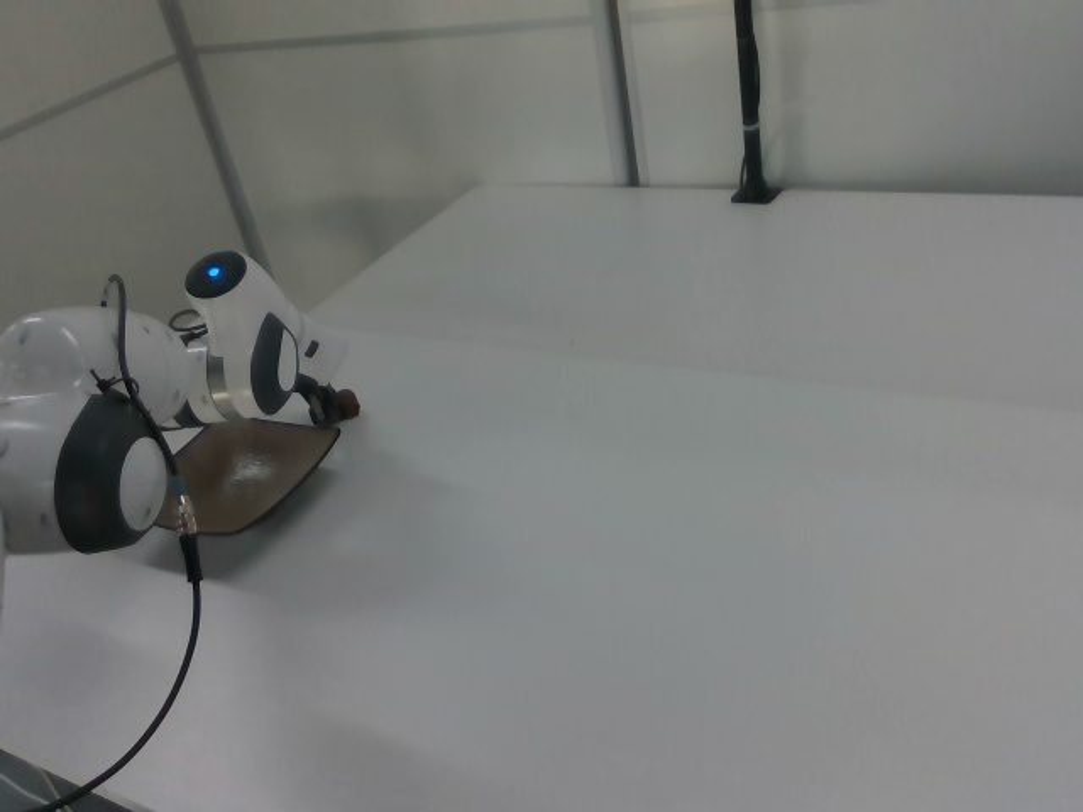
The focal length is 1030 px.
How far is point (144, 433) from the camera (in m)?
0.753
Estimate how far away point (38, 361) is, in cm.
77.6
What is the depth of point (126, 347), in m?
0.827
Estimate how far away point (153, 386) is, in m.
0.858
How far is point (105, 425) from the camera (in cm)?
73.2
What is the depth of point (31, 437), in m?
0.719
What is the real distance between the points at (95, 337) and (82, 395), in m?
0.054
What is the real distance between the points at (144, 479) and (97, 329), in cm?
15.0
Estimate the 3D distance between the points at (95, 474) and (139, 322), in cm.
20.4
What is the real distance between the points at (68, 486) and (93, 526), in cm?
3.4
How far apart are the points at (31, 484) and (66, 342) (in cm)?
12.8
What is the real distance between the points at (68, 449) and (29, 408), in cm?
6.4
